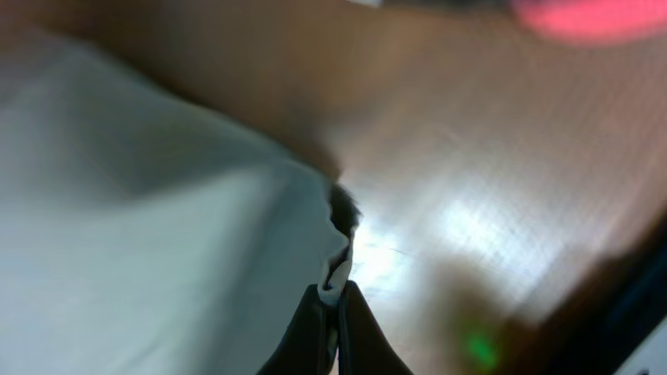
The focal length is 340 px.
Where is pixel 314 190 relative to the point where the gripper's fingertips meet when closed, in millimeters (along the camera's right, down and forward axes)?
(-7, -33, 65)

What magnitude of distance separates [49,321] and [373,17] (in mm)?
214

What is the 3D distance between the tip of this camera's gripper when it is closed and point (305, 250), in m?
0.075

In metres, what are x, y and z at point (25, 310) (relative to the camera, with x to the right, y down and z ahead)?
(-0.151, 0.062, 0.166)

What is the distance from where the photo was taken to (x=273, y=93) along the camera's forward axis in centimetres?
14.7

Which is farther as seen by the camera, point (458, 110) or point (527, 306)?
point (527, 306)

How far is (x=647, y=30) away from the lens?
15.0 cm

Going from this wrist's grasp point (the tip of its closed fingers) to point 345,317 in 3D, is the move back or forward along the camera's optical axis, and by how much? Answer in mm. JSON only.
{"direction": "back", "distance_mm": 23}

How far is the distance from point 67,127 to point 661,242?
11.79 inches

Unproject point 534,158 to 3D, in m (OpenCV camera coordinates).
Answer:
(0.099, -0.013, 0.163)

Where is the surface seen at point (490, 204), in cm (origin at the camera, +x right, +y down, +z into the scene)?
(8.0, 0.9, 16.8)

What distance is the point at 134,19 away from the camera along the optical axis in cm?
13.5

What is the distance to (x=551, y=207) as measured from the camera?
0.171 meters

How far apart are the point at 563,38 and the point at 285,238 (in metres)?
0.156

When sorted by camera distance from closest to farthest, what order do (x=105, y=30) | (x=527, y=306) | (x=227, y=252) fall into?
(x=105, y=30) < (x=227, y=252) < (x=527, y=306)

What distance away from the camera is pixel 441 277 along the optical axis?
178 millimetres

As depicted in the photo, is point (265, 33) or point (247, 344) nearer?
point (265, 33)

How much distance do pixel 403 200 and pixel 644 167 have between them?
4.87 inches

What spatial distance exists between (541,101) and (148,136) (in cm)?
17.9

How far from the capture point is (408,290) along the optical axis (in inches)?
7.03

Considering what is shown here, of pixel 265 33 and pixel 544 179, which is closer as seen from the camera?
pixel 265 33

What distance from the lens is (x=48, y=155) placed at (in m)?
0.147

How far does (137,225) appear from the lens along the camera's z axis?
159 mm

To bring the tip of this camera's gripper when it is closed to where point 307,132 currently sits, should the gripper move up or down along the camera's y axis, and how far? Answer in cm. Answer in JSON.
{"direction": "up", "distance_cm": 5.9}

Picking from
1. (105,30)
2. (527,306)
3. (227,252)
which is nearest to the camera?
(105,30)

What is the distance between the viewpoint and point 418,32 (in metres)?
0.144

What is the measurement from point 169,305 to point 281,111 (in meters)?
0.114
